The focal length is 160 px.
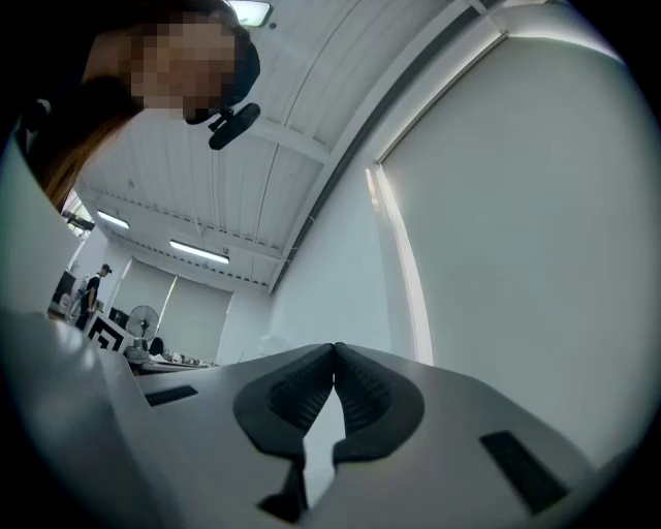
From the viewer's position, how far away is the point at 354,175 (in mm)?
1187

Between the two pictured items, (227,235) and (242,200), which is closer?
(242,200)

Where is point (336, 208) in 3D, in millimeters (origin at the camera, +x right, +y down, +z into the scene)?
(33, -543, 1381)

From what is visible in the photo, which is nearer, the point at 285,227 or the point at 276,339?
the point at 276,339

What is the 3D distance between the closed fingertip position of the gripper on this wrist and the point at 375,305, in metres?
0.488

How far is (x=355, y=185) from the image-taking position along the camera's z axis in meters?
1.090

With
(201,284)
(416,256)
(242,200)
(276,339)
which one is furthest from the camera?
(201,284)

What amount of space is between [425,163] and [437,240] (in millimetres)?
534

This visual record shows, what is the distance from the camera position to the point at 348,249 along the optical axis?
0.899 m

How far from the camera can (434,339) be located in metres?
0.472

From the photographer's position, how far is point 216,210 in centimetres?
221.6

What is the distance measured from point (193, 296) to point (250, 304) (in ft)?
6.457

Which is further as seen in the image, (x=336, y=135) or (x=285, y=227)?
(x=285, y=227)

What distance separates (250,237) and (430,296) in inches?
120.71

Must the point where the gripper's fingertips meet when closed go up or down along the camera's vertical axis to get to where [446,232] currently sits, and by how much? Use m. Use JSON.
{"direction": "up", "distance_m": 0.195}

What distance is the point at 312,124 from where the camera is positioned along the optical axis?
4.097ft

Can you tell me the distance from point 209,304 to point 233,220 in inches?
130.51

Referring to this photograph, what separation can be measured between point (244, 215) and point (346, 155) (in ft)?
6.133

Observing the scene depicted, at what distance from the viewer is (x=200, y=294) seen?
4066 millimetres

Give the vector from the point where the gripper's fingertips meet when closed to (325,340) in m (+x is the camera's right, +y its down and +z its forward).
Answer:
(-0.031, 0.354, 0.714)

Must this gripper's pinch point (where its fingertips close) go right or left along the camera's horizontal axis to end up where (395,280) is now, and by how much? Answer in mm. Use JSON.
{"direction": "right", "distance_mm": 239}

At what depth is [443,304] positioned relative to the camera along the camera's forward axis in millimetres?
489

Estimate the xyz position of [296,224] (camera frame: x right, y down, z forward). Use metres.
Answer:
(-0.516, -0.615, 2.181)

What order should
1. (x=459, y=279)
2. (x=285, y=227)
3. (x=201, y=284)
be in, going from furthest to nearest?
(x=201, y=284), (x=285, y=227), (x=459, y=279)

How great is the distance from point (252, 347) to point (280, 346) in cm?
341.8

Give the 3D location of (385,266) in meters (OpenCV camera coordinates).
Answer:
(0.199, -0.004, 0.568)

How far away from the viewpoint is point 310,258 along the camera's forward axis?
1.684 metres
